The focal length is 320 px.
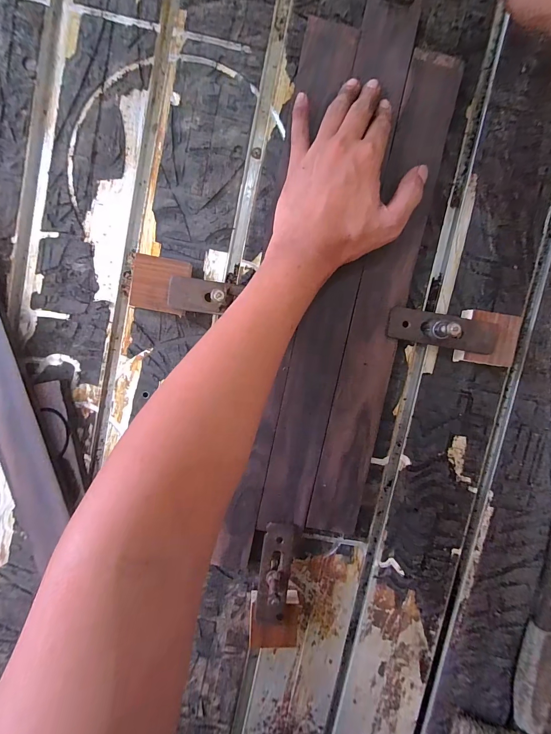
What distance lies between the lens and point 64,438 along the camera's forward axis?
307mm

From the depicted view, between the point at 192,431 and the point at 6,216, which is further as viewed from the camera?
the point at 6,216

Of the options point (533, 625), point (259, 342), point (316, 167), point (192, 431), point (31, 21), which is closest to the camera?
point (192, 431)

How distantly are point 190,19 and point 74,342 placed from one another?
0.317 m

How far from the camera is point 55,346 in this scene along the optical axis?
314mm

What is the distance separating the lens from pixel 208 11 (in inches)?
11.22

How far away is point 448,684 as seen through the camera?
13.85 inches

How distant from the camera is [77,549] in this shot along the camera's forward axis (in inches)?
5.86

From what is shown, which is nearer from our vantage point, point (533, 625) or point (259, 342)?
point (259, 342)

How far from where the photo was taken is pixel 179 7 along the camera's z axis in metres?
0.285

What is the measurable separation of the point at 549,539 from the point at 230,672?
0.370 metres

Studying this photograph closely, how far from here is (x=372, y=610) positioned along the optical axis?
0.344 meters

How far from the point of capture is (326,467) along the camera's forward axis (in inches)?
12.51

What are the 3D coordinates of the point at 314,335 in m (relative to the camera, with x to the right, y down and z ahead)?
(0.037, -0.031, 0.306)

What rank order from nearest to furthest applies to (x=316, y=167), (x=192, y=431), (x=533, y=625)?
(x=192, y=431) < (x=316, y=167) < (x=533, y=625)

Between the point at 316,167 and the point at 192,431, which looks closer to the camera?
the point at 192,431

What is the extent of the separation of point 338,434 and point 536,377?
0.213 meters

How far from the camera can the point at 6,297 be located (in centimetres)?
30.8

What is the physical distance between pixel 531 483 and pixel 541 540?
6.3 centimetres

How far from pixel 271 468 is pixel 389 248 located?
0.239 metres

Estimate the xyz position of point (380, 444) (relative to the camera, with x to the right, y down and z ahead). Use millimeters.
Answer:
(110, 80, 330)

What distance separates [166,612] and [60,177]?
36.0cm

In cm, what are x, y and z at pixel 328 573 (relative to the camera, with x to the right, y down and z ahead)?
(5.7, 22.1, 34.0)
